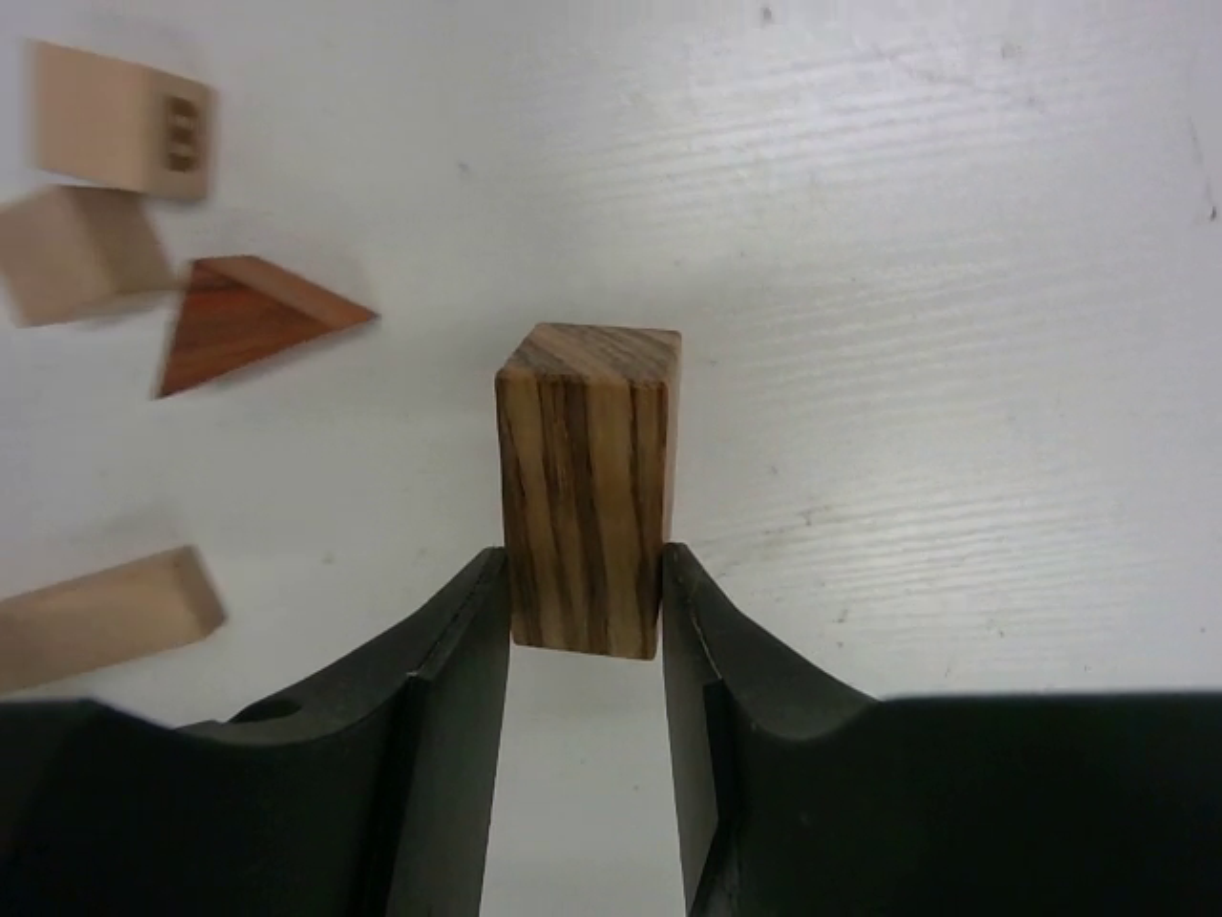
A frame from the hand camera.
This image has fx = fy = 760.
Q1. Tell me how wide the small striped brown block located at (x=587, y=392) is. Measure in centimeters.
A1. 3.1 centimeters.

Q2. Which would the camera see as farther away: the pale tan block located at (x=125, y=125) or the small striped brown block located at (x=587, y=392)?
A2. The pale tan block.

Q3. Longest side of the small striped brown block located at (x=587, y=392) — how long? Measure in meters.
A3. 0.065 meters.

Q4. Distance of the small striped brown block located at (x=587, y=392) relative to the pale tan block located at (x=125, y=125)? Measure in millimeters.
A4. 146 millimeters.

